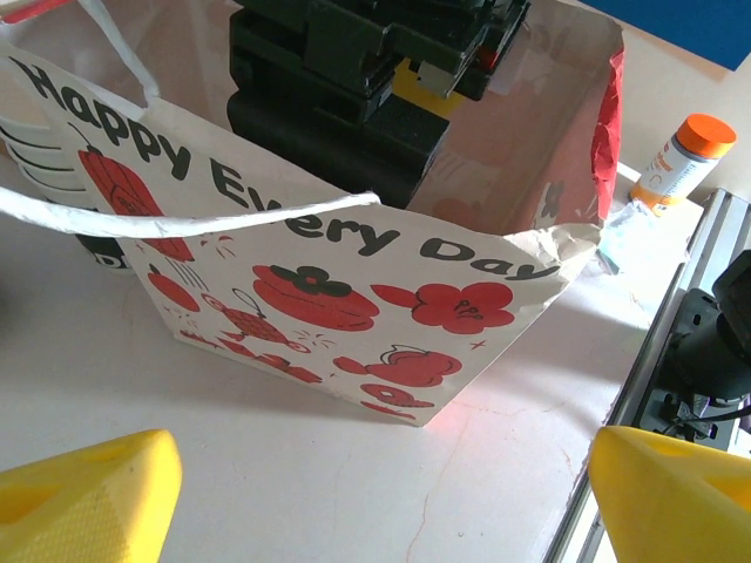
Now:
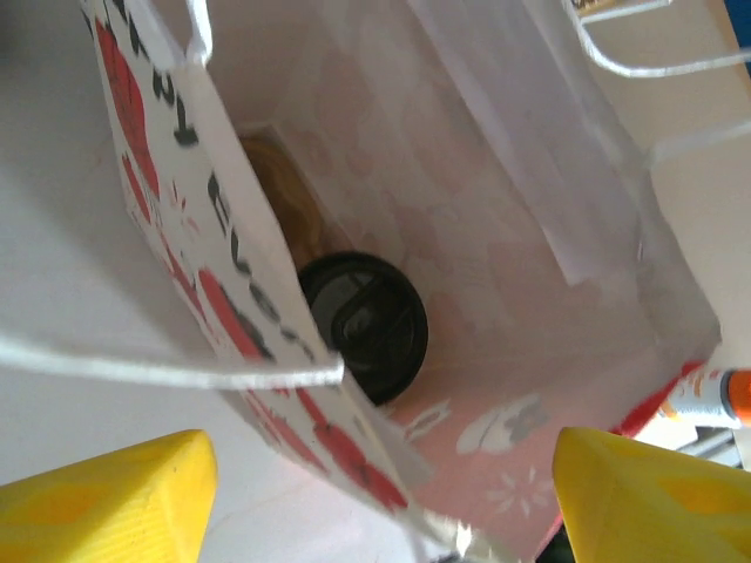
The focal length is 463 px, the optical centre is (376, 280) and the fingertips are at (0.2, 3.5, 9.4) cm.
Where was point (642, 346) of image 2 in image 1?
[585, 88]
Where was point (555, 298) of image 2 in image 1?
[510, 119]
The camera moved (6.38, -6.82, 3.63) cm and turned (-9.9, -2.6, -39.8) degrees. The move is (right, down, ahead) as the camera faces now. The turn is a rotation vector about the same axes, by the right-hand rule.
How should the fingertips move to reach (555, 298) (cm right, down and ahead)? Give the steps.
Match in image 1: (510, 119)
Lens distortion: small
Without the rotation = (510, 119) rotated by (9.9, 2.6, 39.8) degrees = (646, 170)
Parallax in y = 170 - 298 = -128 px
Pixels from centre = 170 - 280 = -110 px
Depth = (focal length * move down - pixels from centre * move ahead) / parallax = (463 * (-6.82) - (-110) * 3.63) / (-128) = (-3157.66 - (-399.3)) / (-128) = -2758.36 / (-128) = 21.5 cm
Right of the camera = (x - centre x) * depth / focal length = (555 - 376) * 21.5 / 463 = 8.3 cm
Down from the camera = (y - centre y) * depth / focal length = (298 - 280) * 21.5 / 463 = 0.8 cm
From the fingertips = (right, down, depth) - fingertips = (8.3, 0.8, 21.5) - (0.2, 3.5, 9.4) = (8.1, -2.7, 12.1) cm
If I closed now, would that point be between the fingertips? no
